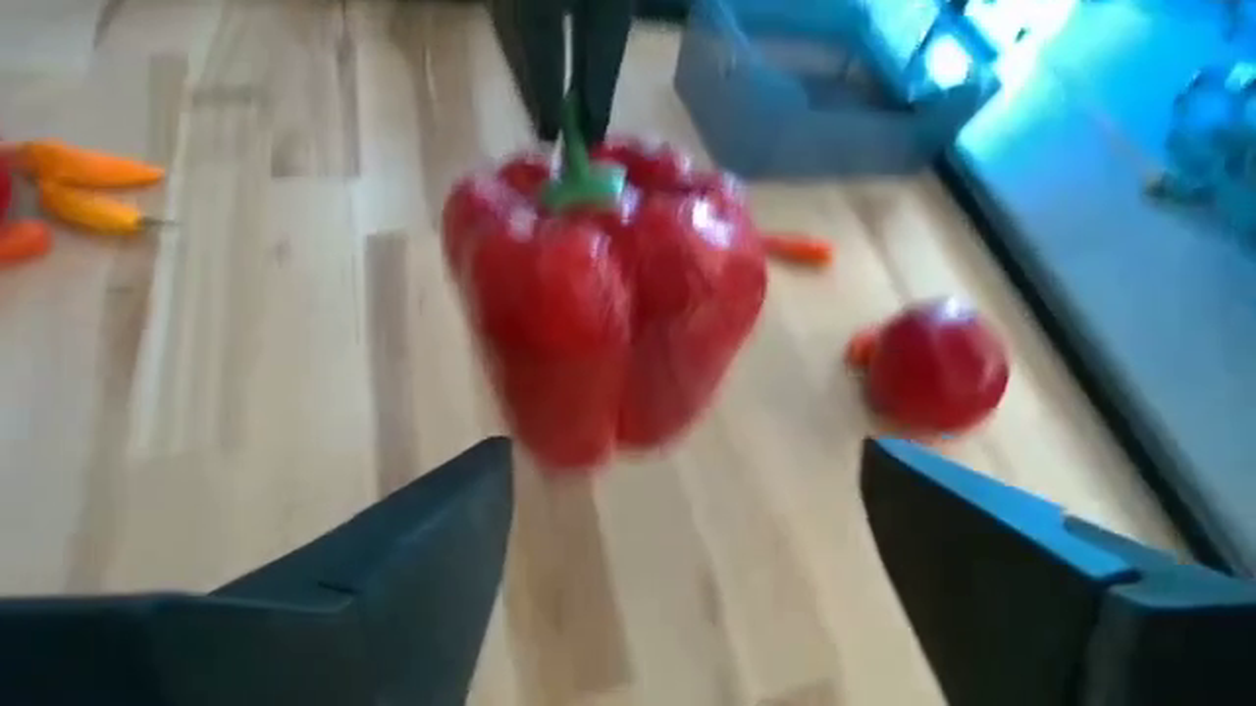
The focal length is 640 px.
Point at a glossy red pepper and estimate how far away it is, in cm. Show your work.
Position in the image: (613, 293)
Opposite edges: (479, 341), (757, 238)
Size in the image = √((757 - 479)² + (341 - 238)²) = 296 px
Physical size ≈ 5.7 cm
Depth = focal length × physical size / size in the image = 640 × 5.7 / 296 = 12.3 cm
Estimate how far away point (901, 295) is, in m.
0.404
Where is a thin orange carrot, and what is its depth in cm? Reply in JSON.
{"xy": [63, 163], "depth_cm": 28.3}
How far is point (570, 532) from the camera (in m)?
0.266
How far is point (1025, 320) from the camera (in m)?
0.420
